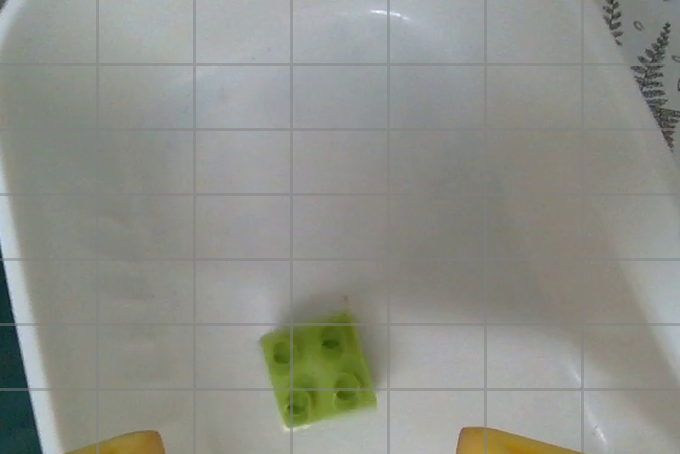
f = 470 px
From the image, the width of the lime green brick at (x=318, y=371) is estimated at 3.1 cm.
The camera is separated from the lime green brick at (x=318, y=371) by 14.2 cm.
